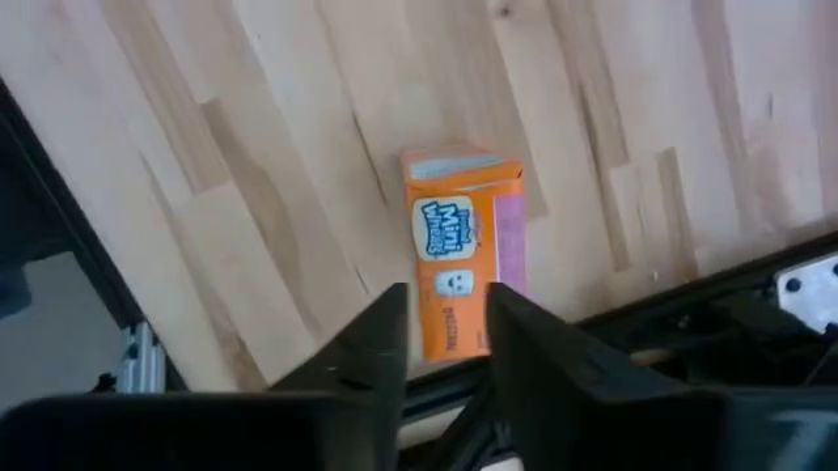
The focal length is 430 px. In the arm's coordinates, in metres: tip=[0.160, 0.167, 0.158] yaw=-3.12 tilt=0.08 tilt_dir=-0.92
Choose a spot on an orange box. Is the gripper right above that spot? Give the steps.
Orange box: pixel (466, 209)
Where the gripper would land: (450, 248)
Offset right in the image ~ 0.005 m
Offset up in the image ~ 0.015 m
Image right, in the arm's axes = (cos(yaw), sin(yaw)) = (cos(-3.12), sin(-3.12)) = (-1.000, -0.022)
Image up, in the arm's axes = (-sin(yaw), cos(yaw)) = (0.022, -1.000)
Move = offset right * image right + offset up * image up = 0.005 * (-1.000, -0.022) + 0.015 * (0.022, -1.000) = (-0.005, -0.015) m
Goal = tip + move = (0.160, 0.167) + (-0.005, -0.015) = (0.155, 0.152) m
Distance to move = sqrt((-0.005)**2 + (-0.015)**2) = 0.016 m
Lined up (within 0.02 m)? 0.016 < 0.02, so yes
